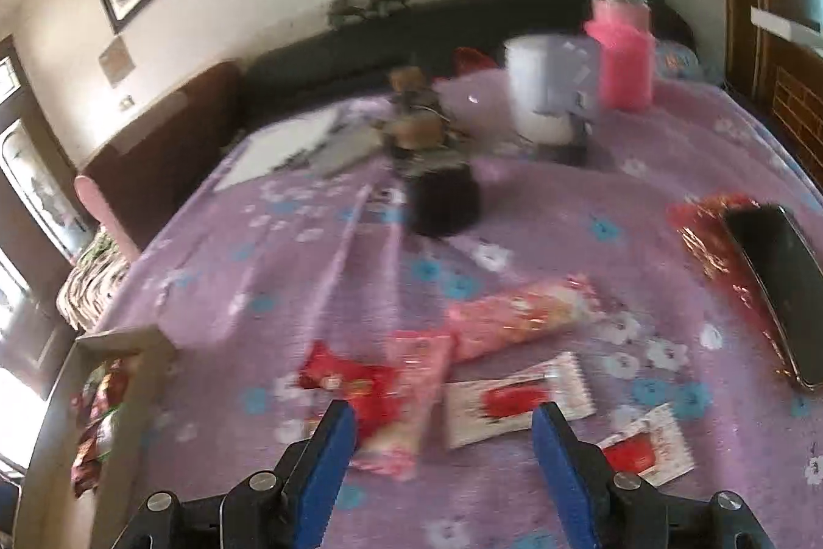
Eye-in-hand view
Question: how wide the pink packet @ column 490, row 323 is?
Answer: ~3.3 centimetres

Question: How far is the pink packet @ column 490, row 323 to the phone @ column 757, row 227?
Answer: ~22.9 centimetres

